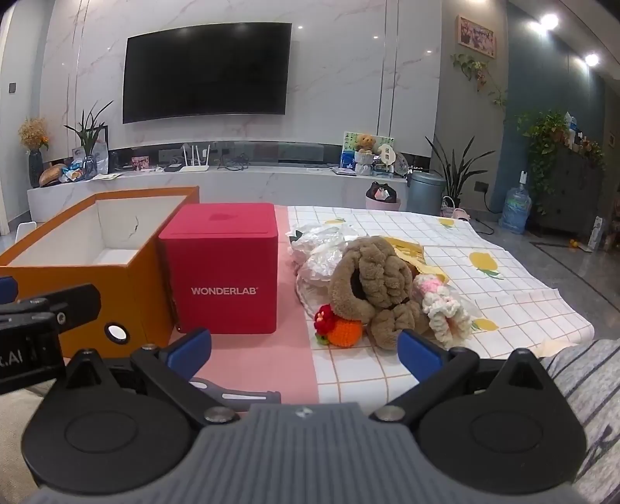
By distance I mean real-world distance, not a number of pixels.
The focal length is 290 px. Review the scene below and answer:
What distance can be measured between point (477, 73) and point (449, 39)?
1.216 ft

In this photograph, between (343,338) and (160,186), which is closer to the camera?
(343,338)

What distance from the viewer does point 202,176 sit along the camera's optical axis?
67.38 inches

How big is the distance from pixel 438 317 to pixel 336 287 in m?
0.110

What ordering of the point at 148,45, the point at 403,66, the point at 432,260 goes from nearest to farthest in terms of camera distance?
the point at 432,260
the point at 148,45
the point at 403,66

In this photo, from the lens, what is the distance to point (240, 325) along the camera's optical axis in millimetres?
302

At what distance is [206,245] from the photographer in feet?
0.832

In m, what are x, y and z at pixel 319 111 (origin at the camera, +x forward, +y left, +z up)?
(1.827, -0.096, 1.039)

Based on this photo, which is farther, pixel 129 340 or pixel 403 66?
pixel 403 66

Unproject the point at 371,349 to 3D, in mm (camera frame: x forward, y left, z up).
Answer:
(299, -70, -94)

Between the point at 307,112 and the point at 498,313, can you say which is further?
the point at 307,112

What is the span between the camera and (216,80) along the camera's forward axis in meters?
1.571

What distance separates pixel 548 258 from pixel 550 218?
75.5 cm

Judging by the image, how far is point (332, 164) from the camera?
202.5cm

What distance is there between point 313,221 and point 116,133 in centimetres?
199.4

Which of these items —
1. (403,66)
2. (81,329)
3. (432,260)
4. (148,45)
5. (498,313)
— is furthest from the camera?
(403,66)

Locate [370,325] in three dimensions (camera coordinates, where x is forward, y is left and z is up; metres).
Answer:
(0.312, -0.071, -0.070)

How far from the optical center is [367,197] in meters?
1.602

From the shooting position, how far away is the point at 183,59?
57.67 inches

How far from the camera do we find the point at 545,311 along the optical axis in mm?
366

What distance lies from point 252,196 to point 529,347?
1.724 metres

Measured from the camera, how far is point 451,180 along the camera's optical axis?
1980 mm

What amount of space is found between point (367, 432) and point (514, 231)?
2.813 m
